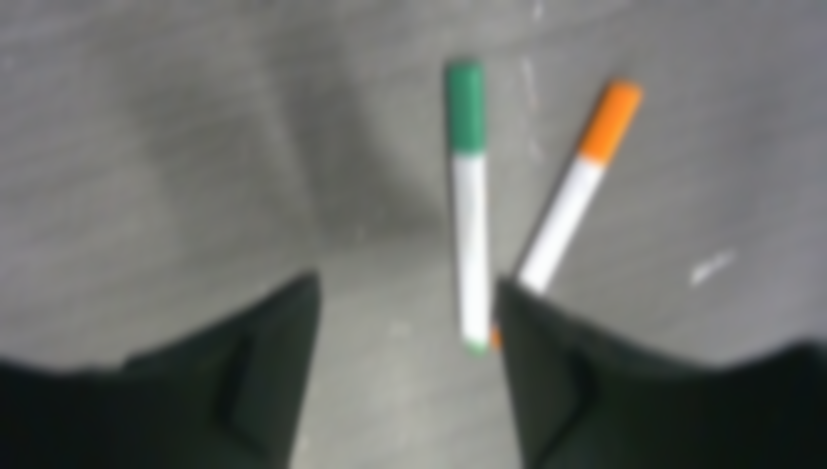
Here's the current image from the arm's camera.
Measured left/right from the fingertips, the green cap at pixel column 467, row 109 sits 21 millimeters to the right.
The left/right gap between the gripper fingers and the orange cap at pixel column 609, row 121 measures 78 millimeters to the right.
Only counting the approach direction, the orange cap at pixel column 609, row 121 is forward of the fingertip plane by 56 millimeters.
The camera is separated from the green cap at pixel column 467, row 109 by 147 millimeters.
